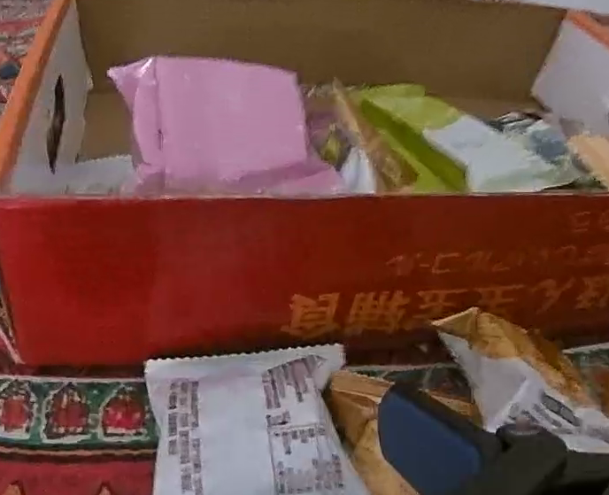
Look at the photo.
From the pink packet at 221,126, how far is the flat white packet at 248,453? About 10.9 cm
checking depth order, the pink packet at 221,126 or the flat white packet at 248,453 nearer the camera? The flat white packet
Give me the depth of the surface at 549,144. About 28.4 cm
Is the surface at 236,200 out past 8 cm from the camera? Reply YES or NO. YES
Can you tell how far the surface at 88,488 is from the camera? About 17.4 cm
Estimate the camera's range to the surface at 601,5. About 114.3 cm
